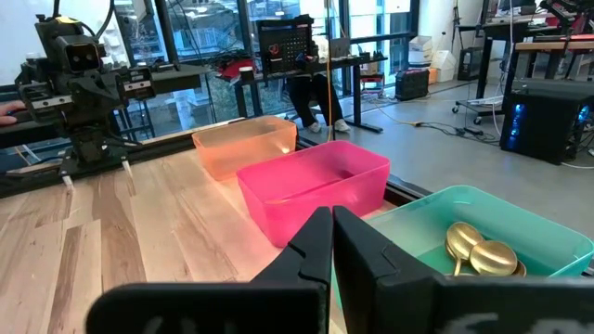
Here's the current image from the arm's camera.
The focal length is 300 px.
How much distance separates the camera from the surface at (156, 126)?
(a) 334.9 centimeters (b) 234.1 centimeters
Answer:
a
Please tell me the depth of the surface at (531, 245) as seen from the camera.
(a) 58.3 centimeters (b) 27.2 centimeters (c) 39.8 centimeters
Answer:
b
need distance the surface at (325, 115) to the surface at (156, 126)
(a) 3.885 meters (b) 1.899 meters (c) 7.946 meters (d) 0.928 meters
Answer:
b
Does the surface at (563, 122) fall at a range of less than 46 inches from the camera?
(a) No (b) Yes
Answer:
a
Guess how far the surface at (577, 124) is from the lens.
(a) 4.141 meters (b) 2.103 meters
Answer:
b
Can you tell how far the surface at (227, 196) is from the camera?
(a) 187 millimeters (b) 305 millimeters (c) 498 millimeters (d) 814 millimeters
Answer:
c
